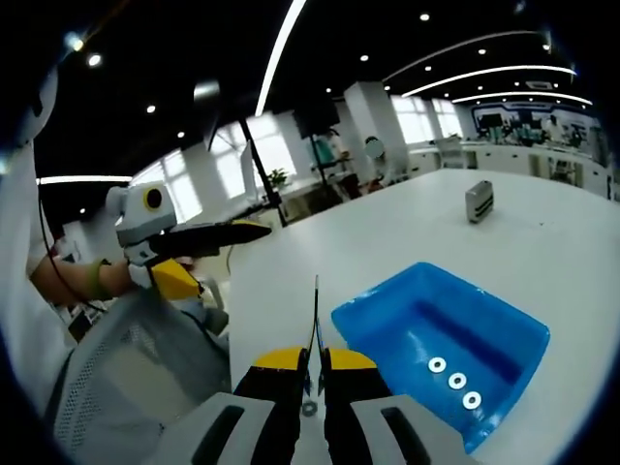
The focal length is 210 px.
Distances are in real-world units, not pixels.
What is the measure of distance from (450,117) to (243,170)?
7086 millimetres

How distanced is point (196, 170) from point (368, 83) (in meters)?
3.85

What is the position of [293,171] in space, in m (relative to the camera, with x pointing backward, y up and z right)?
(-4.096, 1.619, -0.417)

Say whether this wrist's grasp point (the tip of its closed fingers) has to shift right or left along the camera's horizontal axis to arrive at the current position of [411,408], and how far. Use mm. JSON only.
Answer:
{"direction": "right", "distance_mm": 27}

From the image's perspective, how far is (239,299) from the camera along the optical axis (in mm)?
366

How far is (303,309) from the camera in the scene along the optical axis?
28.6cm

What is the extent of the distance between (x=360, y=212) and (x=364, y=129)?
3.76 metres

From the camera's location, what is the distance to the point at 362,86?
2899mm

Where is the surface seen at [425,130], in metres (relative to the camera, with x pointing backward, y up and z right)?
(-4.366, 3.304, 3.151)

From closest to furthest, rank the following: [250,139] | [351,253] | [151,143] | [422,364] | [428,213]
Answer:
[422,364] < [351,253] < [428,213] < [250,139] < [151,143]

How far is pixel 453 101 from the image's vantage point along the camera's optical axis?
4.09 metres

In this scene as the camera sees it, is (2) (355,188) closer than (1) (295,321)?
No

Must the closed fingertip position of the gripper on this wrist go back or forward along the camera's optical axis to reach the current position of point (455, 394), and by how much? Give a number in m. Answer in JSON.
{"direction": "back", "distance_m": 0.024}

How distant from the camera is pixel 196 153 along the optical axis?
334.9 centimetres

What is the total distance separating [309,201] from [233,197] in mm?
1870

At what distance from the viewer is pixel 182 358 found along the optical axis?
17.8 cm

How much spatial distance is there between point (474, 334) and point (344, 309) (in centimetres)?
13.5

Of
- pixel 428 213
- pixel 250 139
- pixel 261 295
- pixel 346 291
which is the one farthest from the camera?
pixel 250 139

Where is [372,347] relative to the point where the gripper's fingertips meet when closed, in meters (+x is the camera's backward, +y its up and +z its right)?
(-0.059, -0.038, 0.057)

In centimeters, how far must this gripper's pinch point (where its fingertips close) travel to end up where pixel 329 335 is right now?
10.9

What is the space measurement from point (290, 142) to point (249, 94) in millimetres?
1420

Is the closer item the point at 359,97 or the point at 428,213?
the point at 428,213

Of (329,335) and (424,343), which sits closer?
(424,343)

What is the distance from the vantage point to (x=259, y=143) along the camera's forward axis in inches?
146.21

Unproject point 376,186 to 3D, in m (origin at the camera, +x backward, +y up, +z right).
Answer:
(-2.077, 0.675, 0.691)

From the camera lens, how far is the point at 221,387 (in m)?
0.18

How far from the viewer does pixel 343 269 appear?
352 millimetres
